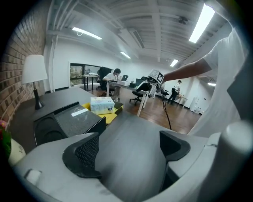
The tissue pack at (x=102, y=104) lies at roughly 31.1 centimeters from the camera.
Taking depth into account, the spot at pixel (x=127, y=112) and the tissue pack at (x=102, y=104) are 19.6 centimeters apart.
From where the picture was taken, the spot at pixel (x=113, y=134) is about 24.5 centimeters away.
